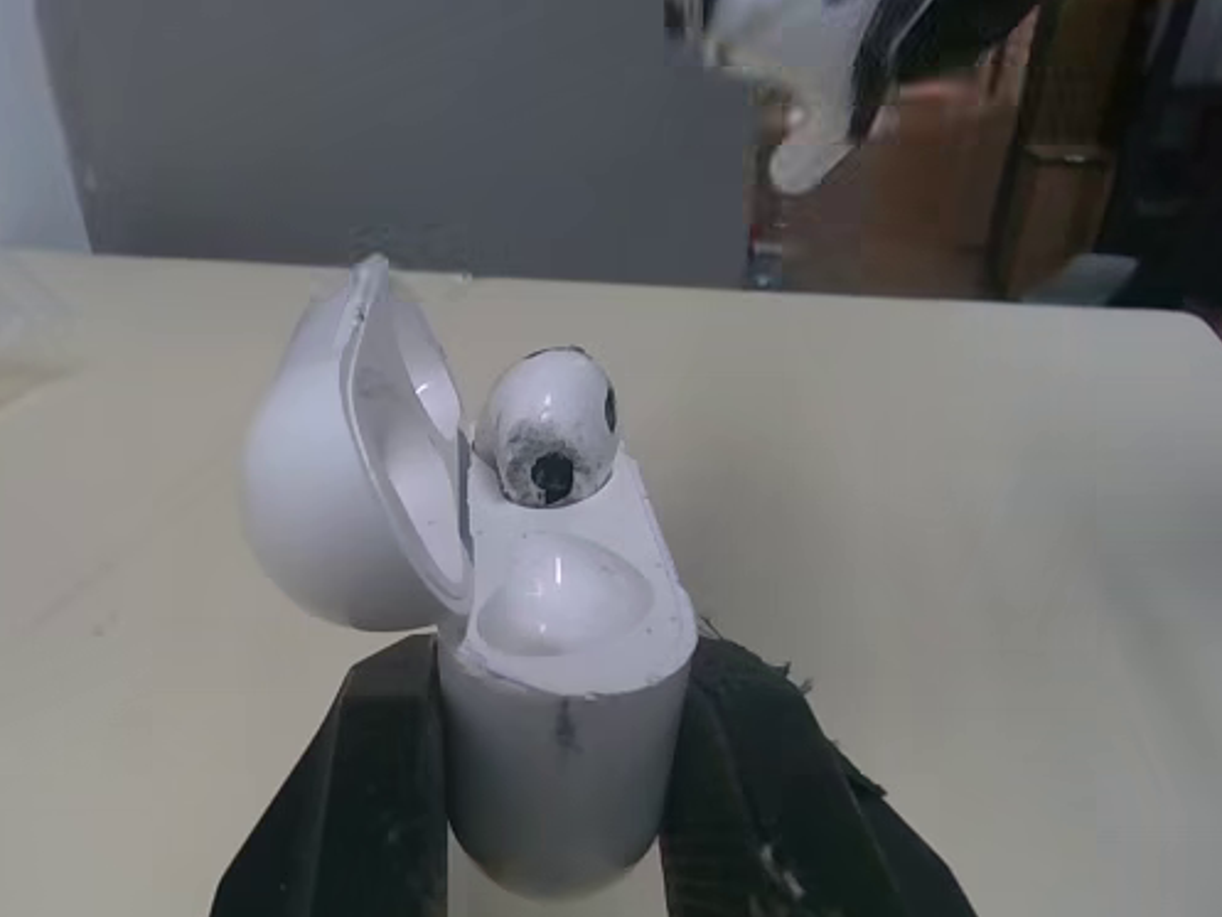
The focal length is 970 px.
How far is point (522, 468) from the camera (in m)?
0.086
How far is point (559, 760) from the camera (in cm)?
7.3
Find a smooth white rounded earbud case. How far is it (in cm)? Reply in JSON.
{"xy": [387, 527], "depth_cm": 7.3}
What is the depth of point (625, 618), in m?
0.075
